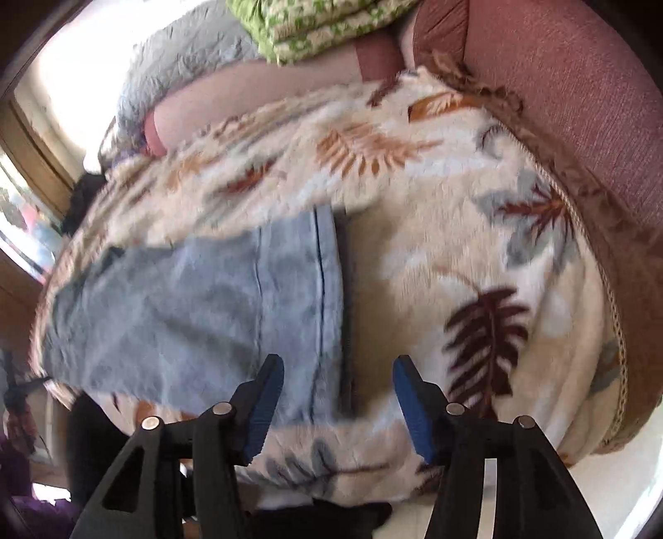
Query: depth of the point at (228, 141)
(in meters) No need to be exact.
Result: Roughly 0.41 m
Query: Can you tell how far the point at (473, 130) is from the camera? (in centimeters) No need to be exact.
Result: Roughly 26 cm
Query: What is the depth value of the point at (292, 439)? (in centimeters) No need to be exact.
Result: Roughly 15 cm
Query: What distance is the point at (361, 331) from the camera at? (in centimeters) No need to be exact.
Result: Roughly 17 cm
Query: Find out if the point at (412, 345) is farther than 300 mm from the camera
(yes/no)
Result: No
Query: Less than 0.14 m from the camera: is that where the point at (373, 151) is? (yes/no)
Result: No
